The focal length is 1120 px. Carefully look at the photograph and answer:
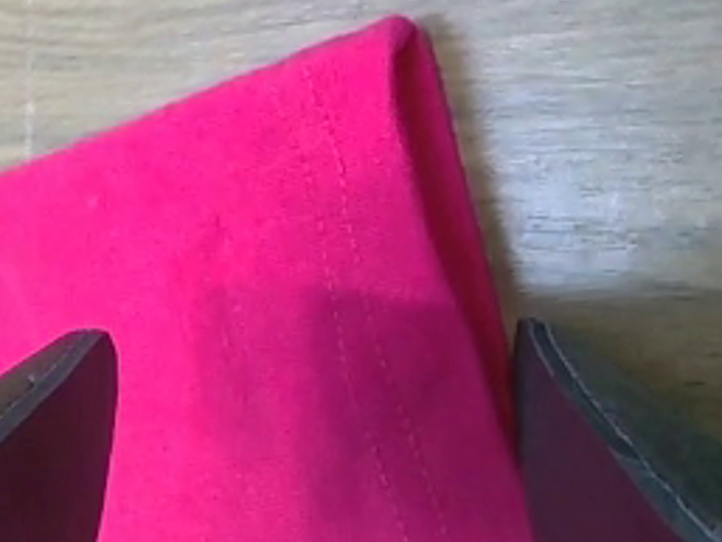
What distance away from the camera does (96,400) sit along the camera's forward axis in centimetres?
13.9

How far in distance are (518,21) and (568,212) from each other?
0.027 m

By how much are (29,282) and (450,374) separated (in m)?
0.086

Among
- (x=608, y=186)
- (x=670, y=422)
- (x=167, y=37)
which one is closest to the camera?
(x=670, y=422)

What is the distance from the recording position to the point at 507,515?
155 millimetres

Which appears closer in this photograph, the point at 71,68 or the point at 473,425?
the point at 473,425

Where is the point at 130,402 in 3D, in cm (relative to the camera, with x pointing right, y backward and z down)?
(-3.9, -19.1, 2.2)

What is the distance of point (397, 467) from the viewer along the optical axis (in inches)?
6.42

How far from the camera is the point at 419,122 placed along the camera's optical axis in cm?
15.5

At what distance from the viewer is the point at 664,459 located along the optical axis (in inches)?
3.78

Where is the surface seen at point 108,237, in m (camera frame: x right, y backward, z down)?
(-0.043, -0.190, -0.006)

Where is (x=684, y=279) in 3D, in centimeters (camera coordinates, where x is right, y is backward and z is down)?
(4.1, -14.2, 0.1)

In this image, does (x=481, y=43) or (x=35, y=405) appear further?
(x=481, y=43)

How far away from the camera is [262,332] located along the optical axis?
17.4cm

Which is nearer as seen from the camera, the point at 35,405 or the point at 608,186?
the point at 35,405

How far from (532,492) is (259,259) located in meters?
0.057

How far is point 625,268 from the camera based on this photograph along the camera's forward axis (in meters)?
0.146

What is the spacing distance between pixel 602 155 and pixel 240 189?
0.058 m

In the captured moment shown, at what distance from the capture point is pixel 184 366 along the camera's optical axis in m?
0.184

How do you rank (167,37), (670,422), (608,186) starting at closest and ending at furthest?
1. (670,422)
2. (608,186)
3. (167,37)

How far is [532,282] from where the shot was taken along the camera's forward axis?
152mm

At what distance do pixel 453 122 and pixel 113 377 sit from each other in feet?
0.191

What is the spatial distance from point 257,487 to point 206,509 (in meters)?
0.012
